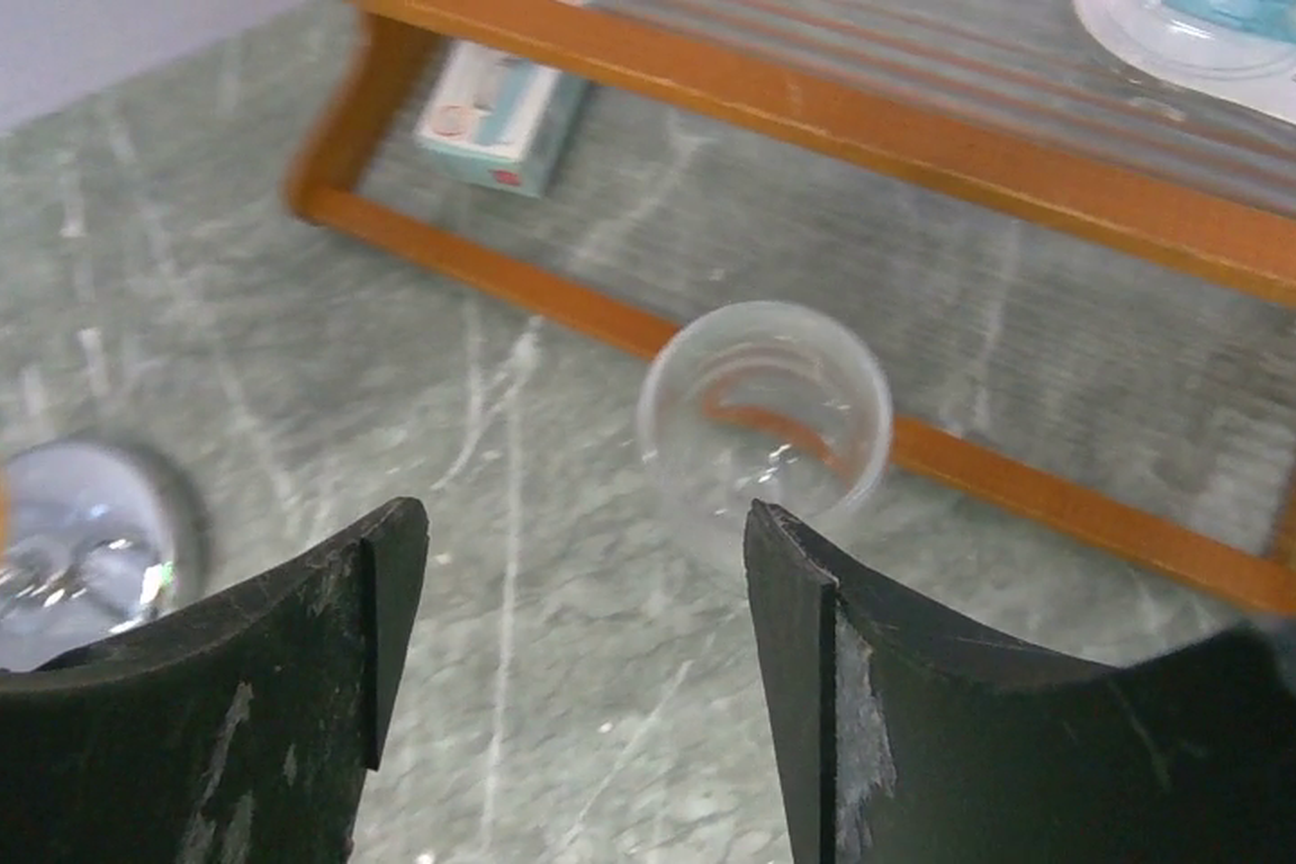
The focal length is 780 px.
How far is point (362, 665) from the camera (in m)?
0.113
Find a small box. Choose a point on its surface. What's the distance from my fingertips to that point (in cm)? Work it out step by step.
Where the fingertips would meet: at (585, 526), depth ≈ 14.9 cm
Small box: at (497, 108), depth ≈ 37.0 cm
Forward = object depth - fingertip depth = 37.0 - 14.9 = 22.1 cm
Right of the fingertips ≈ -5.0 cm
Down from the fingertips ≈ -17.0 cm
Distance = sqrt(forward^2 + right^2 + down^2) = sqrt(22.1^2 + (-5.0)^2 + (-17.0)^2) = 28.3 cm
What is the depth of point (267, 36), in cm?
47.1
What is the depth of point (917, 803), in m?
0.067
